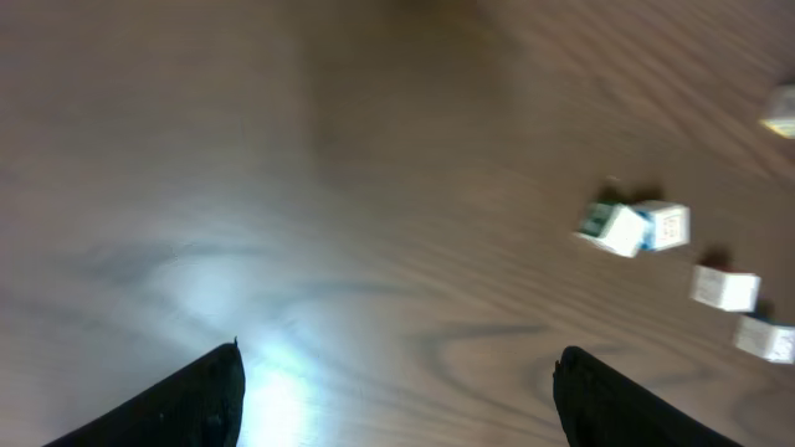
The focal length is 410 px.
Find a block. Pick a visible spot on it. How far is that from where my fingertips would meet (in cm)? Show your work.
Where the fingertips would meet: pixel (396, 367), depth ≈ 9.5 cm
Block: pixel (724, 289), depth ≈ 32.3 cm
Forward = object depth - fingertip depth = 32.3 - 9.5 = 22.8 cm
Right of the fingertips ≈ 26.3 cm
Down from the fingertips ≈ 1.9 cm
Distance = √(forward² + right² + down²) = √(22.8² + 26.3² + 1.9²) = 34.9 cm
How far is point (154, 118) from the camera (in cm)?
23.4
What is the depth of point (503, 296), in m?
0.308
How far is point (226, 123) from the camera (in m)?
0.244
